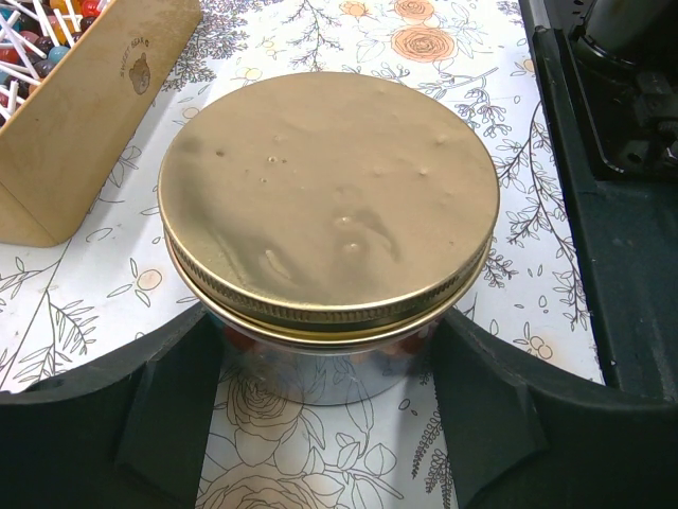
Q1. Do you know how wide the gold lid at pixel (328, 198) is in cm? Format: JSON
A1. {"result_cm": 7.7}

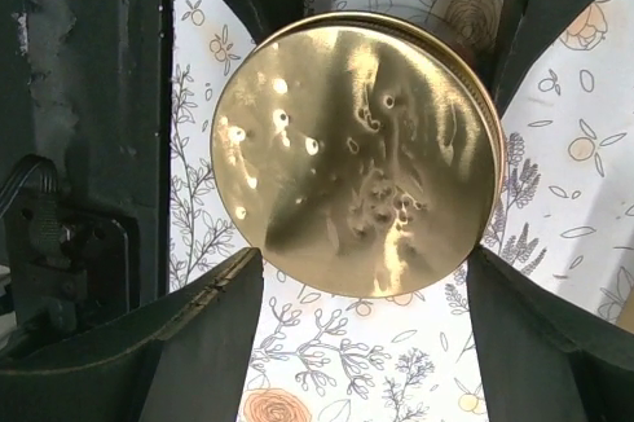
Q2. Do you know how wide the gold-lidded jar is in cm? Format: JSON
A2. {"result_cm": 7.9}

